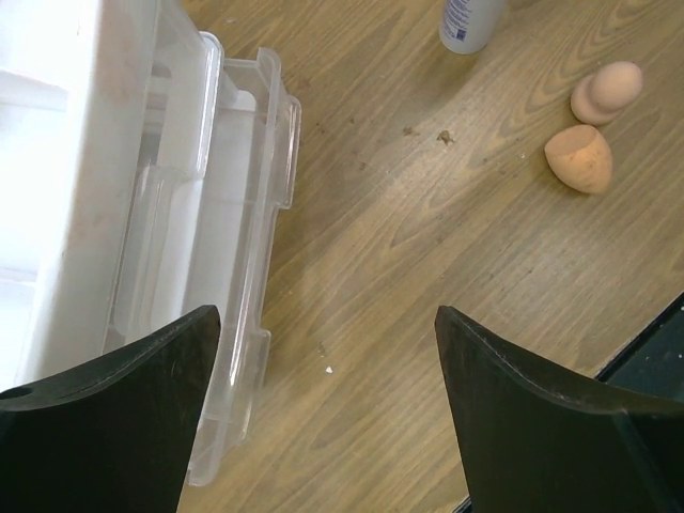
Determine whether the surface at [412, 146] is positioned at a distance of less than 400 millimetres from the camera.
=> yes
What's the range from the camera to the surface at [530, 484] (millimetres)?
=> roughly 77 millimetres
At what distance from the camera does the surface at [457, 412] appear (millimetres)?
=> roughly 124 millimetres
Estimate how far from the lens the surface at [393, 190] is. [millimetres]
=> roughly 345 millimetres
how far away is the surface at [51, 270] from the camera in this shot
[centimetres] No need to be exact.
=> roughly 13 centimetres
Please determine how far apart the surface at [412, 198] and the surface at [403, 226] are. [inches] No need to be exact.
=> roughly 1 inch
